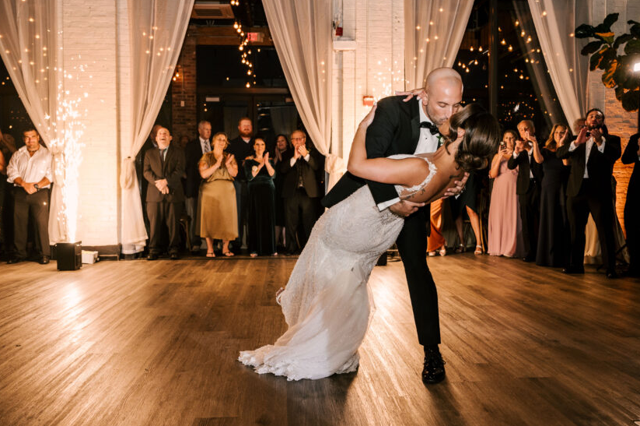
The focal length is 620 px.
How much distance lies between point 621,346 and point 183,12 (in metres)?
5.89

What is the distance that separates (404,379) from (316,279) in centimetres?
59

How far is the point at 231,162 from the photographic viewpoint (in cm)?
728

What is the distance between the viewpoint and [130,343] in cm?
344

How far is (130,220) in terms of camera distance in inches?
285

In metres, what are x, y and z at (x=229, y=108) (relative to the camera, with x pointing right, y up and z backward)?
(-1.78, 2.05, -12.25)

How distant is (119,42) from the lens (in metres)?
7.33

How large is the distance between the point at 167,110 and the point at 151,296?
8.22 m

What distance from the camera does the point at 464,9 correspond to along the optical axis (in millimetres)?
7254

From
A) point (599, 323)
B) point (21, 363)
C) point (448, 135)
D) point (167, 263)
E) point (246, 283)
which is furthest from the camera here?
point (167, 263)

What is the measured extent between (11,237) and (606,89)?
7.30 m

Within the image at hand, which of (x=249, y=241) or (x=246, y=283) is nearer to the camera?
(x=246, y=283)

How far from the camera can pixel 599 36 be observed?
6981mm

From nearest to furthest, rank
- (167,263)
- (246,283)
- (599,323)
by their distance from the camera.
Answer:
(599,323)
(246,283)
(167,263)

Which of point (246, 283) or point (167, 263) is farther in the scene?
point (167, 263)

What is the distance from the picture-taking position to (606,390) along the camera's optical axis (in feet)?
8.51

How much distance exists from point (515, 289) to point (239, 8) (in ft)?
27.5

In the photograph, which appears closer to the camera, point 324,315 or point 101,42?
point 324,315

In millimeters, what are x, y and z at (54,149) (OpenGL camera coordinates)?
(-3000, 712, -7085)

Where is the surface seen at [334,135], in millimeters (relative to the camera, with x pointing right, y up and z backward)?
(177, 929, -7434)

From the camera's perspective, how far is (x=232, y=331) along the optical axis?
12.2 feet

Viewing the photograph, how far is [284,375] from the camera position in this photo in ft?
9.35

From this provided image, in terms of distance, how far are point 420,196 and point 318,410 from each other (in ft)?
3.02
